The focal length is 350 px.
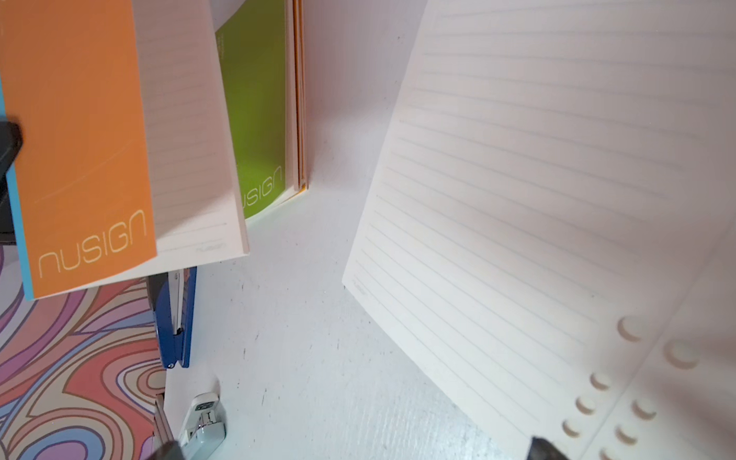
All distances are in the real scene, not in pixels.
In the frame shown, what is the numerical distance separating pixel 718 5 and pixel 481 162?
0.264ft

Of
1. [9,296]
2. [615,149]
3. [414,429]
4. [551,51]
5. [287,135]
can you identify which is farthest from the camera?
[9,296]

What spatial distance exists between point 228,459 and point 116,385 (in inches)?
15.45

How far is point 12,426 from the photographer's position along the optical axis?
52.0 cm

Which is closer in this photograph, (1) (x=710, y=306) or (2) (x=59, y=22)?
(1) (x=710, y=306)

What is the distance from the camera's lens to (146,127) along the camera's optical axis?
18.4 centimetres

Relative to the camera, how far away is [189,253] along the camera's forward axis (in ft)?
0.618

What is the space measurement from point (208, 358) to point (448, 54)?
1.376 feet

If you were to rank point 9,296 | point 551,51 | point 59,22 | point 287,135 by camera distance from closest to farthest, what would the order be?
point 551,51, point 59,22, point 287,135, point 9,296

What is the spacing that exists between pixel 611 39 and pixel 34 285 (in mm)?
315

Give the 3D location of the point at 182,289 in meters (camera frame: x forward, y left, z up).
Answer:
(0.495, 0.268, -0.080)

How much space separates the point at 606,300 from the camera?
121 millimetres

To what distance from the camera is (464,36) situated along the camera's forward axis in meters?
0.178

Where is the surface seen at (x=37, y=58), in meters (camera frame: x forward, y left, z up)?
(0.213, 0.198, 0.095)

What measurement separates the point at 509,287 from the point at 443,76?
0.105 meters

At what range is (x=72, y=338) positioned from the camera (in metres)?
0.563

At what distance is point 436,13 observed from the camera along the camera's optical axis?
0.194 metres

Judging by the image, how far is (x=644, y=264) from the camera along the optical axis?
4.49 inches

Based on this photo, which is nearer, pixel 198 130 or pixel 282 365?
pixel 198 130

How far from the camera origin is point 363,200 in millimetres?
227

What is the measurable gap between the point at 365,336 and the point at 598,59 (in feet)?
0.544

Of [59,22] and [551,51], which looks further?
[59,22]

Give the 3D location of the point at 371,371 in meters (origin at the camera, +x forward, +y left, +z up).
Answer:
(0.206, -0.002, -0.080)
